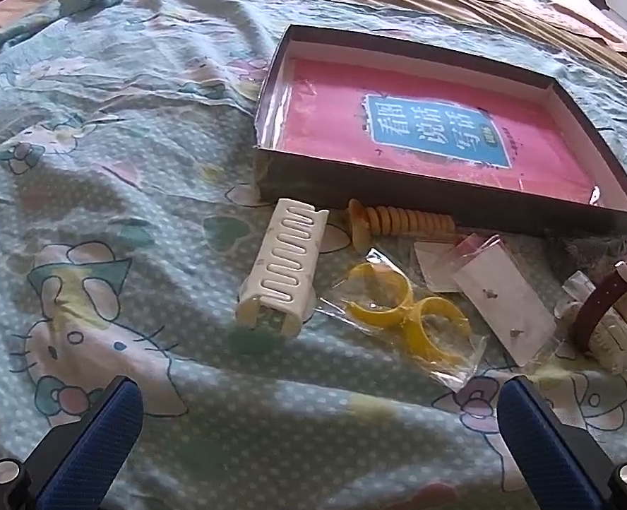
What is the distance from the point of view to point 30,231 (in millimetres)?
232

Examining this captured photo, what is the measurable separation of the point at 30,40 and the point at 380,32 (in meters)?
0.452

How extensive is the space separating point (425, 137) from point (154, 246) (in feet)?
0.749

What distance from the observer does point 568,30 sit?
0.706 m

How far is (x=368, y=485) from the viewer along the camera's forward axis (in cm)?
16.2

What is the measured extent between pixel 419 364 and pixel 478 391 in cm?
3.6

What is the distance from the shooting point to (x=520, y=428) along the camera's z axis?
0.094m

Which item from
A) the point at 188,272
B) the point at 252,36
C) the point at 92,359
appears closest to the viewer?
the point at 92,359

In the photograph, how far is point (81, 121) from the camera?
0.315 metres

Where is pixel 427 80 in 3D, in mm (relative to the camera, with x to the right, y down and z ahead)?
(117, -180, 413)

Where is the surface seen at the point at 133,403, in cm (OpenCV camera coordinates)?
(-4.7, 3.8, 10.2)

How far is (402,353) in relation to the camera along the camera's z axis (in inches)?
7.92

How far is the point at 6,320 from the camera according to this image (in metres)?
0.195

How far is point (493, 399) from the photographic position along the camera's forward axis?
197mm

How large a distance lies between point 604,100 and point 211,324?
594 millimetres

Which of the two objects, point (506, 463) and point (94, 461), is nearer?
point (94, 461)

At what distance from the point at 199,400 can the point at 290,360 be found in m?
0.046

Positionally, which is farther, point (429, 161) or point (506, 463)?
point (429, 161)

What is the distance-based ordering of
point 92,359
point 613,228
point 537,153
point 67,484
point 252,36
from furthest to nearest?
point 252,36
point 537,153
point 613,228
point 92,359
point 67,484

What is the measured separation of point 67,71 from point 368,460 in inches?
17.67

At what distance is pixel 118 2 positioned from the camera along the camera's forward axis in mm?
518

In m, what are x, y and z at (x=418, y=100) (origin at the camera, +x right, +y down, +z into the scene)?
(0.097, -0.144, 0.381)

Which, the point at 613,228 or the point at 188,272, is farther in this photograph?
the point at 613,228
